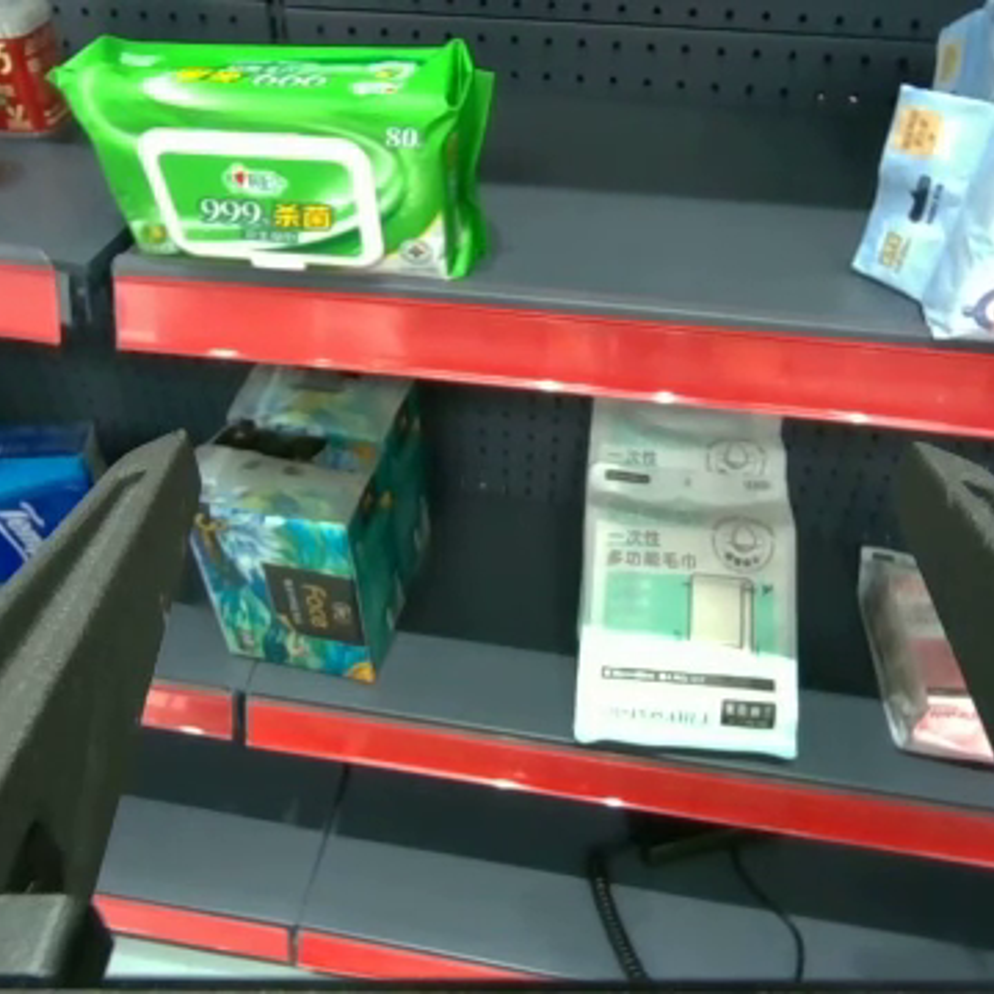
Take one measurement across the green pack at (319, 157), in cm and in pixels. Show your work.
True size ≈ 18.3 cm
Opposite edges: (96, 154), (474, 160)
Apparent size = √((474 - 96)² + (160 - 154)²) = 378 px
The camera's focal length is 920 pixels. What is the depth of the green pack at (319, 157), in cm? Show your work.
Depth = focal length × true size / apparent size = 920 × 18.3 / 378 = 44.5 cm
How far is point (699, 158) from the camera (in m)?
0.59
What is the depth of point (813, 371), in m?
0.45
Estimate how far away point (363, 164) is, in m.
0.42
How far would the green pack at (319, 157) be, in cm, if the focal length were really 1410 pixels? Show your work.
Depth = focal length × true size / apparent size = 1410 × 18.3 / 378 = 68.3 cm
